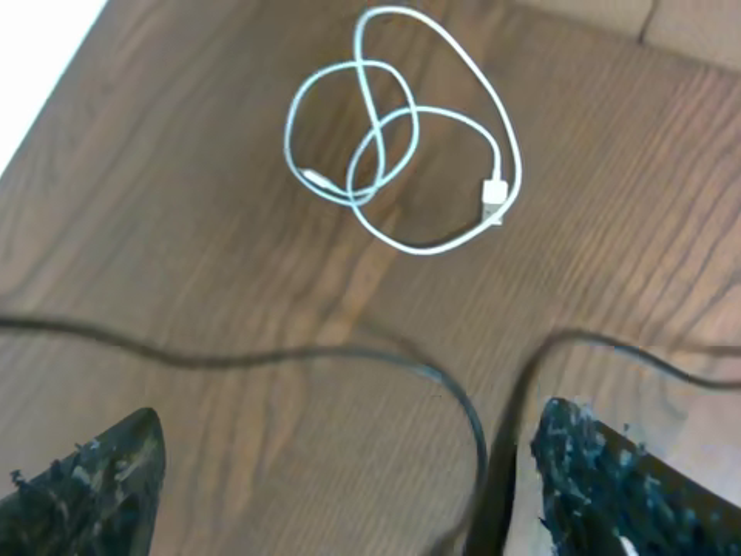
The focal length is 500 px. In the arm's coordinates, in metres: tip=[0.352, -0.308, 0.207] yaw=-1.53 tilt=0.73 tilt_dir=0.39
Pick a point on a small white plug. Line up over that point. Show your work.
Small white plug: at (494, 186)
Spot straight below the gripper: (447, 421)
Offset right in the image ≈ 0.036 m
Offset up in the image ≈ 0.140 m
Image right, in the arm's axes = (cos(yaw), sin(yaw)) = (cos(-1.53), sin(-1.53)) = (0.041, -0.999)
Image up, in the arm's axes = (-sin(yaw), cos(yaw)) = (0.999, 0.041)
Move = offset right × image right + offset up × image up = 0.036 × (0.041, -0.999) + 0.140 × (0.999, 0.041) = (0.141, -0.030) m
Target = tip + move = (0.352, -0.308) + (0.141, -0.030) = (0.493, -0.338) m
Length of the move = √(0.141² + (-0.030)²) = 0.144 m
Lined up already (within 0.02 m)? 0.144 ≥ 0.02, so no
